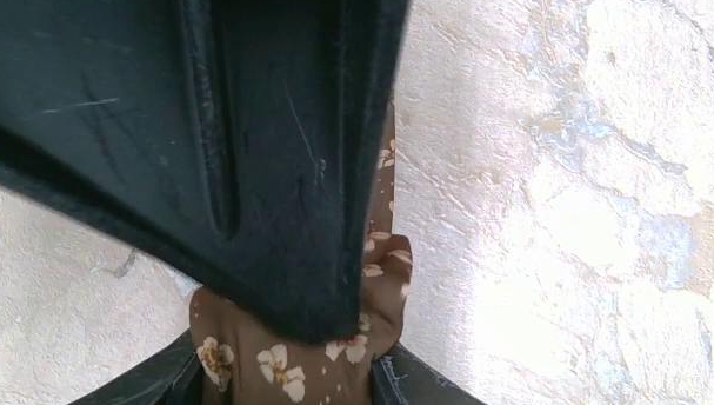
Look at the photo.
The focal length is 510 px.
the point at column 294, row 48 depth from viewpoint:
2.6 inches.
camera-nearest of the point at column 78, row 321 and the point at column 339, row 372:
The point at column 339, row 372.
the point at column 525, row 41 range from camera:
7.1 inches.
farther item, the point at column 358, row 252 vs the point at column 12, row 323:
The point at column 12, row 323.
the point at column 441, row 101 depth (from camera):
6.8 inches.
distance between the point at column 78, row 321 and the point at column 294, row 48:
4.9 inches.
